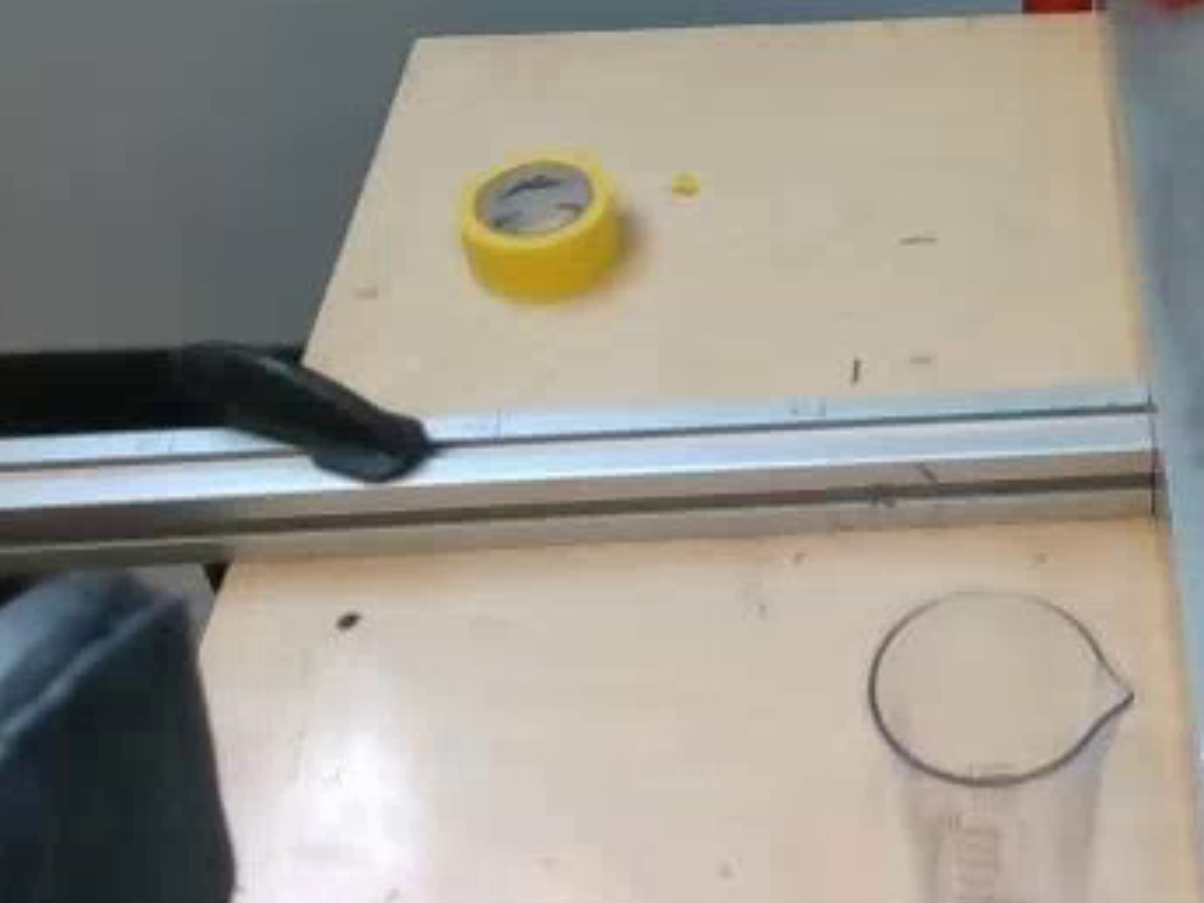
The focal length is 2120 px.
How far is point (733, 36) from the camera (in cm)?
84.7
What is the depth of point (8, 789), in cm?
9.1
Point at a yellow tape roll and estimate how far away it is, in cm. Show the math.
Position in the image: (537, 215)
Endpoints: (464, 247), (616, 209)
Apparent size = √((616 − 464)² + (247 − 209)²) = 157 px
Real size ≈ 5.3 cm
Depth = focal length × real size ÷ apparent size = 2120 × 5.3 ÷ 157 = 71.6 cm
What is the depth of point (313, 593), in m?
0.631
